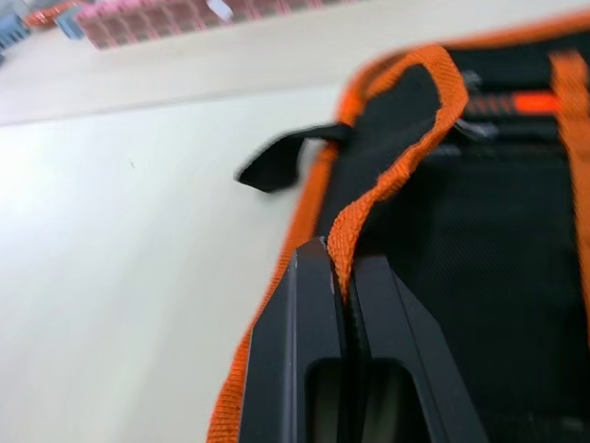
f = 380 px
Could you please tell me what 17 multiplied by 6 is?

17 multiplied by 6 is 102.

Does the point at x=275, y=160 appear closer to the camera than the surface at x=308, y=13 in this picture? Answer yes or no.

Yes

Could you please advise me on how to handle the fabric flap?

Grip its edge and pull gently.

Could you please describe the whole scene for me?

A dark gripper is holding the orange-trimmed edge of a black fabric flap, which belongs to what looks like an open case or pouch. The case lies on a plain white surface. Some blurry pink and blue items are visible in the background at the top left.

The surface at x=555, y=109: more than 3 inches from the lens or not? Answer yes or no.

Yes

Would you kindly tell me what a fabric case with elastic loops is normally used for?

It is normally used to store and carry small items, such as tools, in an organised way.

